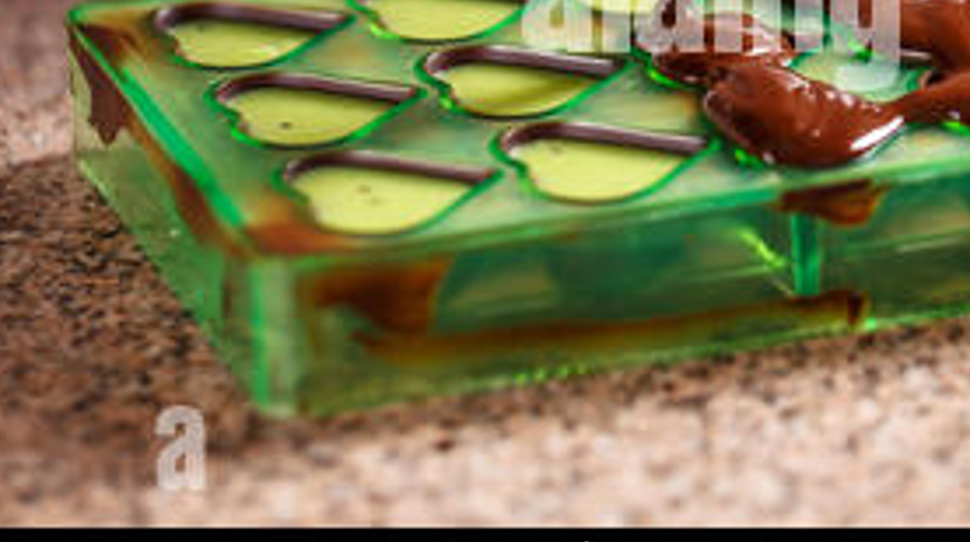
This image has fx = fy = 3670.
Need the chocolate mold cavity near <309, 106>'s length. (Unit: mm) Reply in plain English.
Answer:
Around 30 mm long.
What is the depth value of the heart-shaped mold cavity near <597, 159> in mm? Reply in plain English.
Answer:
It's roughly 527 mm from the lens.
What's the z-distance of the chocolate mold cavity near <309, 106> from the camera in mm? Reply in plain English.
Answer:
Looks like 547 mm.
